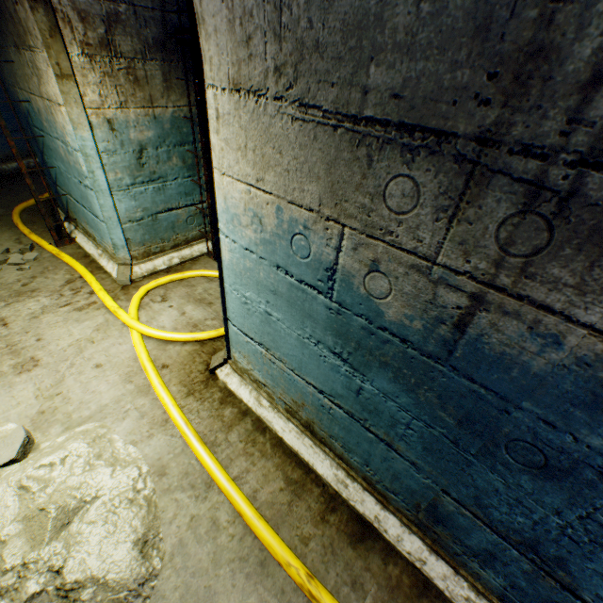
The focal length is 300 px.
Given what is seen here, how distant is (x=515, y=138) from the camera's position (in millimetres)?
670

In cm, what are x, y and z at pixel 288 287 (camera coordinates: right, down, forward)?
(-6, -7, 145)

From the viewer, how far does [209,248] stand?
389cm

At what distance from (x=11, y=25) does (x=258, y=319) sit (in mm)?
3169

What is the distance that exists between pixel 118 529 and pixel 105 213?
2634mm

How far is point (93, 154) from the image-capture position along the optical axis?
2604 millimetres

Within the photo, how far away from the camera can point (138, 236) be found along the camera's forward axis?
10.5 feet

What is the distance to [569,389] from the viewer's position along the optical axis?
0.81m

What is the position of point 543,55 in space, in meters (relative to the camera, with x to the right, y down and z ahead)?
(0.47, -0.48, 0.59)

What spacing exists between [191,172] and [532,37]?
10.9 ft

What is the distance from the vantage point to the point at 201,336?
265 cm

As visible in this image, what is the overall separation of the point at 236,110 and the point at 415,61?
722 millimetres

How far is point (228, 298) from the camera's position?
1930 millimetres

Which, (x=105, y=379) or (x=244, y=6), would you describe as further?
(x=105, y=379)

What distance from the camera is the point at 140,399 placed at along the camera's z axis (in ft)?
7.30

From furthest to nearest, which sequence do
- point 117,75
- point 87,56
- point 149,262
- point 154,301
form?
1. point 149,262
2. point 154,301
3. point 117,75
4. point 87,56

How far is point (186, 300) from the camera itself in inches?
124

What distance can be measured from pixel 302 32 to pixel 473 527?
1949mm

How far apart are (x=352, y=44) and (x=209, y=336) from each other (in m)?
2.33

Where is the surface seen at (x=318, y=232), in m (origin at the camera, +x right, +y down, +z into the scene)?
(0.07, -0.27, 1.17)

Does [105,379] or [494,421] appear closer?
[494,421]

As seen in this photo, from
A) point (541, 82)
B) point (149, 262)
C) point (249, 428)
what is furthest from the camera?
point (149, 262)

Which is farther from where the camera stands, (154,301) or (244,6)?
(154,301)
